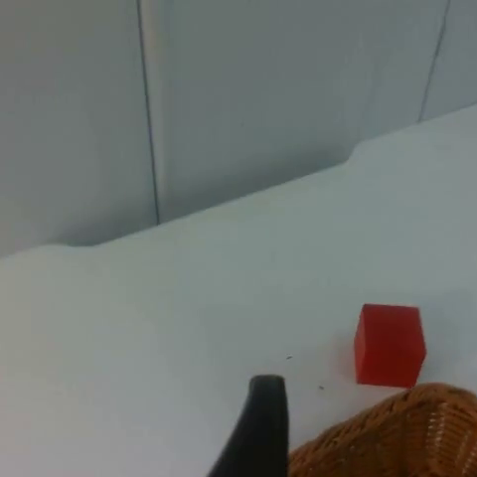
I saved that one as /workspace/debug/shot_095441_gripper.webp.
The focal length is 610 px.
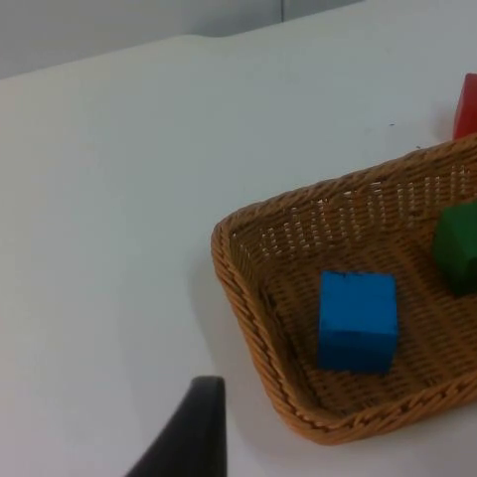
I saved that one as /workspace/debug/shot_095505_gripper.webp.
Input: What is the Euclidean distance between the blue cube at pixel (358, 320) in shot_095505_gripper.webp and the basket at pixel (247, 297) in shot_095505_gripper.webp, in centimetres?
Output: 7.4 cm
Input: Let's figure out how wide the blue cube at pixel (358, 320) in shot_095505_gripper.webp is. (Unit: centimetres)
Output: 4.9 cm
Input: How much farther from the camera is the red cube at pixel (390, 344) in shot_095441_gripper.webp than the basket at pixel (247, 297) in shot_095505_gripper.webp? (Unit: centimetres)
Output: 8.9 cm
